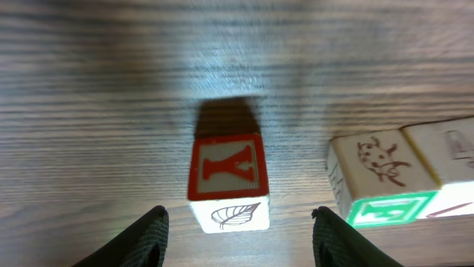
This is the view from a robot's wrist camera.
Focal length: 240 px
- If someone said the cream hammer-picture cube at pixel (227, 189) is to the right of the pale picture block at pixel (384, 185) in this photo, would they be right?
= no
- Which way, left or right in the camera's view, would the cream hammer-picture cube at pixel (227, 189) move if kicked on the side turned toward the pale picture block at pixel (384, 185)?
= left
